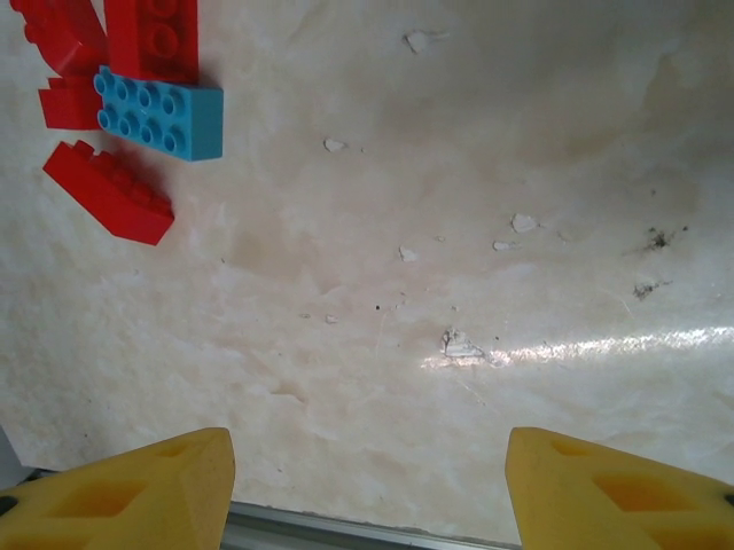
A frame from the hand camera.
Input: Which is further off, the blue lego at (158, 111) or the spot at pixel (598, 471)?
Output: The blue lego at (158, 111).
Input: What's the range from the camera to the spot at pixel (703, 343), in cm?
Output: 14.0 centimetres.
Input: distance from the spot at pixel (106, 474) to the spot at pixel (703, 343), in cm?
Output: 16.3 centimetres.
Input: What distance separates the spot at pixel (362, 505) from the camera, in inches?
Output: 9.9 inches.
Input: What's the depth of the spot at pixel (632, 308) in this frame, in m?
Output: 0.147 metres.
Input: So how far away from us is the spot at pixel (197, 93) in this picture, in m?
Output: 0.195 metres.
